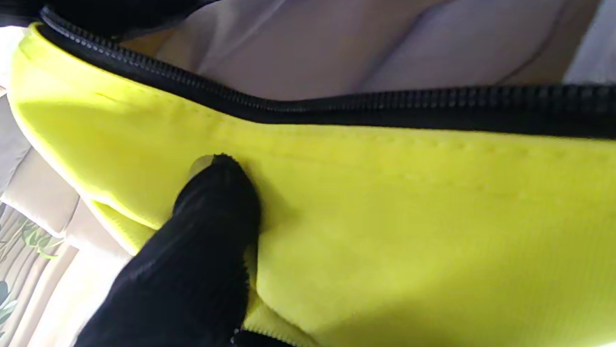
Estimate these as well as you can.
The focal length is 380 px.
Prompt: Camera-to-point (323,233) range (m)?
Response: 0.103 meters

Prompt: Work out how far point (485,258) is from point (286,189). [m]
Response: 0.051 meters

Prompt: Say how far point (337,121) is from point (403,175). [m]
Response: 0.022 meters

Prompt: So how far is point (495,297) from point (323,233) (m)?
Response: 0.042 meters

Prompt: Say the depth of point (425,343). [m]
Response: 0.097 meters

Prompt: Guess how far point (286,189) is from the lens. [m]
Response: 0.106 meters

